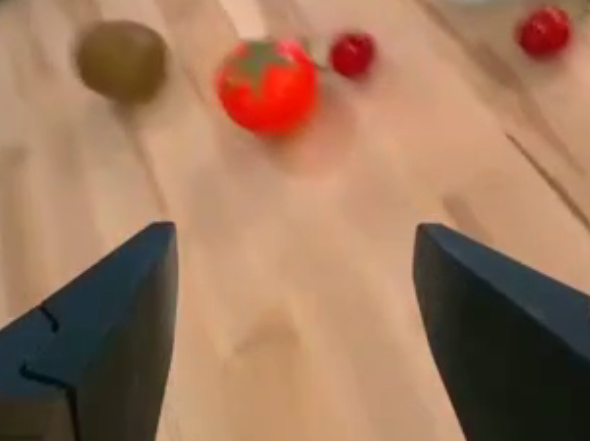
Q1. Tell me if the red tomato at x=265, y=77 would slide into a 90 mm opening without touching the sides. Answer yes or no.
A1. yes

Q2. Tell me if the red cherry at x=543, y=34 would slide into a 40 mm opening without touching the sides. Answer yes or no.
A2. yes

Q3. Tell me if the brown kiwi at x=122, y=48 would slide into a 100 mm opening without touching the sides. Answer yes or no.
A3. yes

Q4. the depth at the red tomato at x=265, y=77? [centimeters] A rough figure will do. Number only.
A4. 33

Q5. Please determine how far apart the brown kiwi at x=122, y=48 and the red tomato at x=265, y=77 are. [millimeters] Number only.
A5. 125

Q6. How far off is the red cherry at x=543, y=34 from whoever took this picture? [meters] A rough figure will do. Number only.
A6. 0.30

